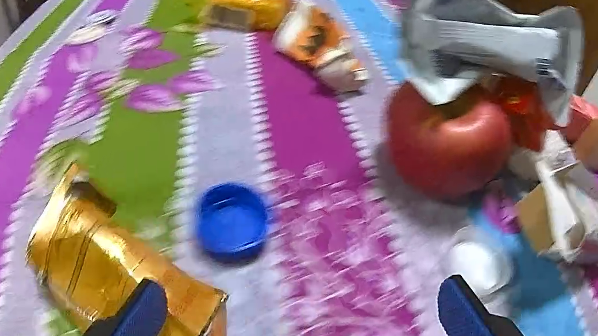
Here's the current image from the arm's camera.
Q: Kindly provide the distance between the gold wrapper at (116, 270) and the blue cap at (233, 221).
A: 6.6 centimetres
Q: The blue cap at (233, 221) width?
A: 3.5 centimetres
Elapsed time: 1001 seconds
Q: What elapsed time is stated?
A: 1001 seconds
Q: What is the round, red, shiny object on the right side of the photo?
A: An apple
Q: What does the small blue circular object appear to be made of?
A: Plastic
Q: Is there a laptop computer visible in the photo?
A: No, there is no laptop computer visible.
